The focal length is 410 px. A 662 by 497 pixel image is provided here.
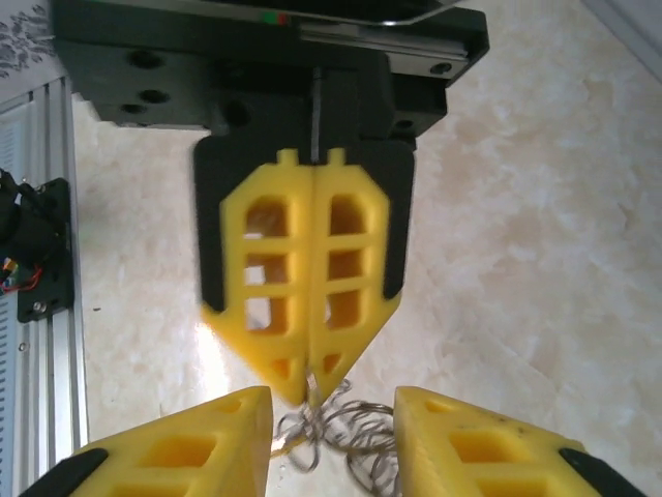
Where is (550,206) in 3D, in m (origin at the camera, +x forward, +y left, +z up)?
(0.410, -0.223, 0.047)

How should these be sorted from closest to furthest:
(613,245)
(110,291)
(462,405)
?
(462,405) < (613,245) < (110,291)

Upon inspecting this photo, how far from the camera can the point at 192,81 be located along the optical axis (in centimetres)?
9.2

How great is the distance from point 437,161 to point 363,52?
38.7cm

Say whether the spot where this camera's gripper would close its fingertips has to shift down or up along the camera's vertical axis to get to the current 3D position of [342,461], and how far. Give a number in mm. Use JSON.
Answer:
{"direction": "down", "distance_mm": 152}

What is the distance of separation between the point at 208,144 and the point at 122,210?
1.678ft

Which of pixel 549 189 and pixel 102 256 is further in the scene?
pixel 102 256

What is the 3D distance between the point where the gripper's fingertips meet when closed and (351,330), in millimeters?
19

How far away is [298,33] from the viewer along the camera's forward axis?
8.7cm

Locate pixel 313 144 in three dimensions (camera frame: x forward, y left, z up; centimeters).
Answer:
(9.1, 0.4, 2.4)

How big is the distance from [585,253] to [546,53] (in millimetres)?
257

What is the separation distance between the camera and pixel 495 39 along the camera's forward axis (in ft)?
1.65

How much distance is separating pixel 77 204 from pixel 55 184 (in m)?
0.05

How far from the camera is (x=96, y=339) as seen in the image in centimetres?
46.6

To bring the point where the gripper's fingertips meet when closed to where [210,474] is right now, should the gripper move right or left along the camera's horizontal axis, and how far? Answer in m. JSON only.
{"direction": "left", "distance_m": 0.018}

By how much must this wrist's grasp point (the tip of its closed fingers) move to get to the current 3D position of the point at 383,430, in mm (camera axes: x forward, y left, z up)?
(273, -46, -125)

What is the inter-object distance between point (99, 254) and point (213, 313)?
0.50m

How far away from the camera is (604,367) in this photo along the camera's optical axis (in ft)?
1.14

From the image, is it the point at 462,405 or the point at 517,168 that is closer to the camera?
the point at 462,405

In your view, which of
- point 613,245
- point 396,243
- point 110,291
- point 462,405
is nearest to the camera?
point 462,405

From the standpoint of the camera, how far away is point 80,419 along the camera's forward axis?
43.2 centimetres

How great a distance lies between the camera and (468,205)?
0.43m

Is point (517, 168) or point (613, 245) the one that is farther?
point (517, 168)

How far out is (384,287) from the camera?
0.339 feet

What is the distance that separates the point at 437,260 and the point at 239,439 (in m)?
0.37

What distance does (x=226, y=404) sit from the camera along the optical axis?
8.1cm

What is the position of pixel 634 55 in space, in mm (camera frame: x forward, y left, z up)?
(455, -343, 223)
